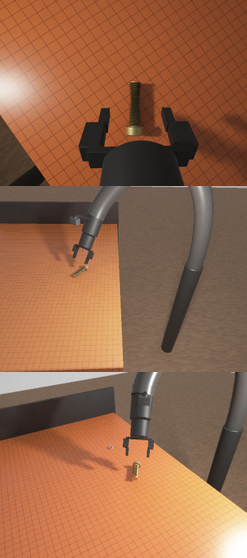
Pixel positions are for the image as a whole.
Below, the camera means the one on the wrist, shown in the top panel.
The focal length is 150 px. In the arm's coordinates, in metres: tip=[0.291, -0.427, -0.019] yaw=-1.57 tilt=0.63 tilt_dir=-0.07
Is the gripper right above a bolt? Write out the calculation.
Bolt: pixel (135, 112)
Going straight down, the gripper lands at: (132, 108)
Offset right in the image ≈ 0.005 m
Offset up in the image ≈ -0.006 m
Image right, in the arm's axes = (cos(yaw), sin(yaw)) = (cos(-1.57), sin(-1.57)) = (0.001, -1.000)
Image up, in the arm's axes = (-sin(yaw), cos(yaw)) = (1.000, 0.001)
Move = offset right × image right + offset up × image up = 0.005 × (0.001, -1.000) + (-0.006) × (1.000, 0.001) = (-0.006, -0.005) m
Target = tip + move = (0.291, -0.427) + (-0.006, -0.005) = (0.285, -0.432) m
Length of the move = √((-0.006)² + (-0.005)²) = 0.008 m
Lined up (within 0.02 m)? 0.008 < 0.02, so yes
